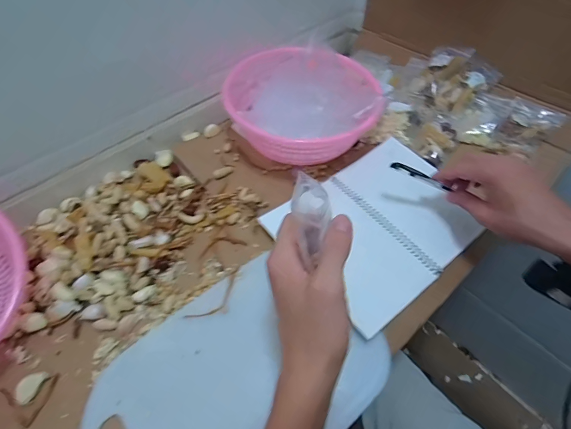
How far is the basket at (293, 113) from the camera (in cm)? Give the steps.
Opposite edges: (222, 104), (385, 104)
Real span ≈ 27.1 cm
Apparent span = 385 - 222 = 163 px
Focal length ≈ 330 px
Distance = focal length × real span / apparent span = 330 × 27.1 / 163 = 54.9 cm
